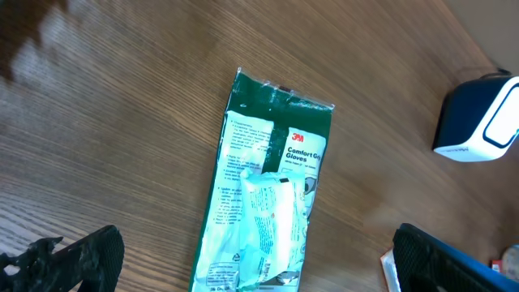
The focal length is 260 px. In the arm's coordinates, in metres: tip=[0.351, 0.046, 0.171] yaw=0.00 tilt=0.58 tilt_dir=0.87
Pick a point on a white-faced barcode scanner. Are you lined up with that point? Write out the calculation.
White-faced barcode scanner: pixel (478, 124)
Where the gripper would land: (185, 175)
Offset right in the picture ≈ 0.378 m
Offset up in the picture ≈ 0.062 m
Picture right, in the arm's axes = (cos(yaw), sin(yaw)) = (cos(0.00), sin(0.00)) = (1.000, 0.000)
Picture up, in the arm's axes = (-sin(yaw), cos(yaw)) = (0.000, 1.000)
Move = offset right × picture right + offset up × picture up = 0.378 × (1.000, 0.000) + 0.062 × (0.000, 1.000) = (0.378, 0.062) m
Target = tip + move = (0.351, 0.046) + (0.378, 0.062) = (0.729, 0.108) m
Length of the move = √(0.378² + 0.062²) = 0.383 m
Lined up (within 0.02 m)? 0.383 ≥ 0.02, so no
